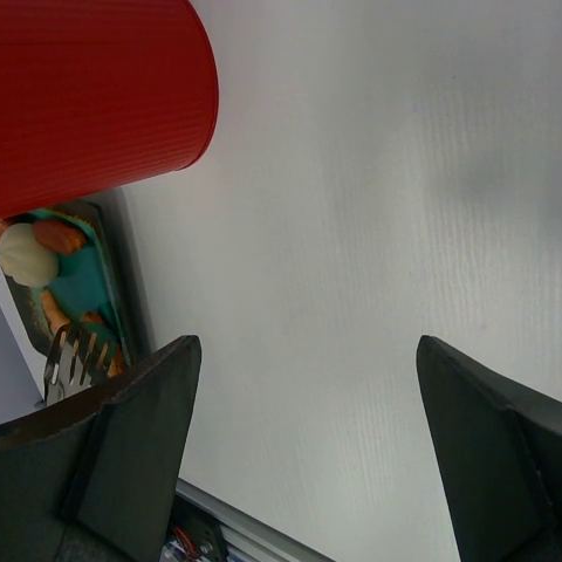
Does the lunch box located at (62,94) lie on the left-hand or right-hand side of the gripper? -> left
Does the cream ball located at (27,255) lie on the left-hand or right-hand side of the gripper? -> left
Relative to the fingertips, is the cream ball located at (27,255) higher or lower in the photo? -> higher
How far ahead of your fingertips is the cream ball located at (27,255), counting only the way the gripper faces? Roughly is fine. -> approximately 19 centimeters
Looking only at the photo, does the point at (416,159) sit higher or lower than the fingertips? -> higher
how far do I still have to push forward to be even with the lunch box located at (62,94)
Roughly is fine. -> approximately 9 centimeters
